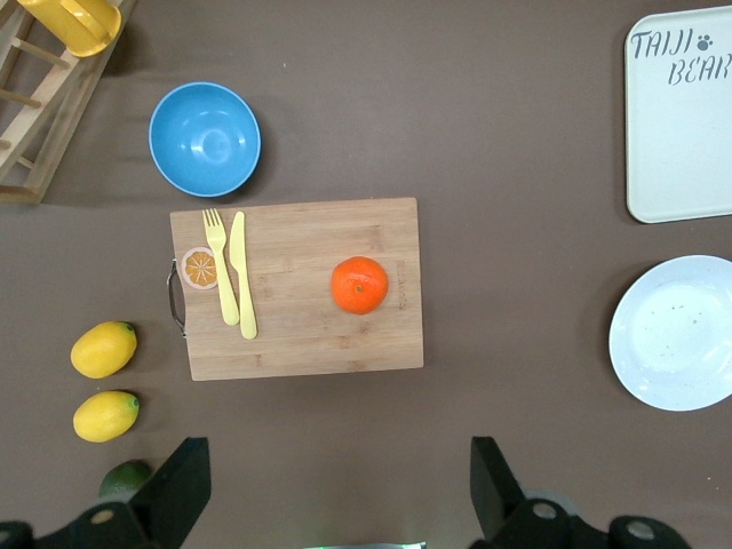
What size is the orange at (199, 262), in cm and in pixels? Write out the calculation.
True span ≈ 5.6 cm
Edges: (199, 247), (199, 288)
Span in the image = 288 - 247 = 41 px
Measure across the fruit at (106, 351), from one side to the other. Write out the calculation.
True span ≈ 6.3 cm
Edges: (91, 329), (118, 369)
Span in the image = sqrt((118 - 91)^2 + (369 - 329)^2) = 48 px
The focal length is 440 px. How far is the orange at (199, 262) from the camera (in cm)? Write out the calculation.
Depth = focal length * true span / span in the image = 440 * 5.6 / 41 = 60.1 cm
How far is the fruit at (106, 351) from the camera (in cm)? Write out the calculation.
Depth = focal length * true span / span in the image = 440 * 6.3 / 48 = 57.8 cm
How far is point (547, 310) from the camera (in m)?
0.630
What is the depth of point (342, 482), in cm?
66.5
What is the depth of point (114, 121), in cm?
58.0
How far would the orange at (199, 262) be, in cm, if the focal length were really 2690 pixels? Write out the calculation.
Depth = focal length * true span / span in the image = 2690 * 5.6 / 41 = 367.4 cm
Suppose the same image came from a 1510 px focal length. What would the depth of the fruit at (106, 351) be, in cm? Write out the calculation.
Depth = focal length * true span / span in the image = 1510 * 6.3 / 48 = 198.2 cm
